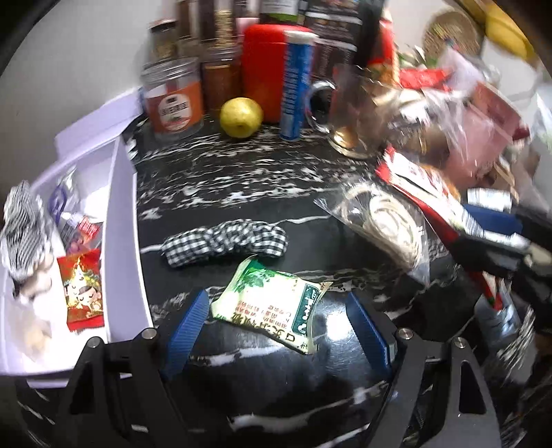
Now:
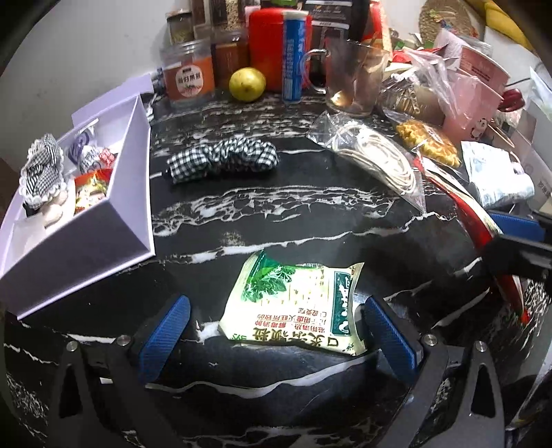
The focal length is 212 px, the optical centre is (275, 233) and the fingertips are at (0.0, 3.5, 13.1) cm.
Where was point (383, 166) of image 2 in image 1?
[393, 240]
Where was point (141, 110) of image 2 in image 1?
[123, 154]
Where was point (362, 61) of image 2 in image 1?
[372, 98]
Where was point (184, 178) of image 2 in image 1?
[183, 264]
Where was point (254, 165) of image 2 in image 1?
[261, 253]
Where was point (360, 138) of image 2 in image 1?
[371, 205]
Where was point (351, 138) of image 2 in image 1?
[362, 205]
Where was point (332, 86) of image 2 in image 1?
[337, 124]
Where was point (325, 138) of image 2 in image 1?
[333, 203]
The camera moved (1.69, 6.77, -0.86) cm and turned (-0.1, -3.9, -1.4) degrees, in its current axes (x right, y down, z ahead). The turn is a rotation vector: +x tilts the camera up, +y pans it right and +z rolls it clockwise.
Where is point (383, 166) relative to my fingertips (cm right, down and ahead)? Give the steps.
In image 1: (393, 240)
Lens distortion: too large to triangulate
Depth ≈ 16.0 cm
Right of the camera ≈ 9.3 cm
Down from the camera ≈ -5.8 cm
Offset = (right, down, depth) - fingertips = (9.3, -5.8, 16.0) - (0.0, 3.5, 13.1) = (9.3, -9.3, 2.9) cm
Between the fingers? no
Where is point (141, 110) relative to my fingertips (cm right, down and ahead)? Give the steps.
In image 1: (123, 154)
Lens distortion: too large to triangulate
Depth ≈ 19.5 cm
Right of the camera ≈ -16.9 cm
Down from the camera ≈ -15.6 cm
Offset = (right, down, depth) - fingertips = (-16.9, -15.6, 19.5) - (0.0, 3.5, 13.1) = (-16.9, -19.1, 6.4) cm
Between the fingers? no
